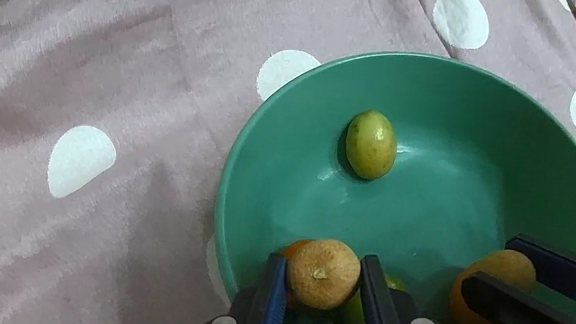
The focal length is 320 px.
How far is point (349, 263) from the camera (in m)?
0.108
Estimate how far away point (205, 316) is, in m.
0.154
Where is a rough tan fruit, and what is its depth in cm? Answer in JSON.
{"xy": [325, 270], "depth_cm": 10.5}
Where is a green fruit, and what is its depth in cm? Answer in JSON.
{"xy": [371, 140], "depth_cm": 20.2}
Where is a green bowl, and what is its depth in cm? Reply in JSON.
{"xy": [485, 168], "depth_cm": 22.0}
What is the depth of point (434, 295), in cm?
18.2
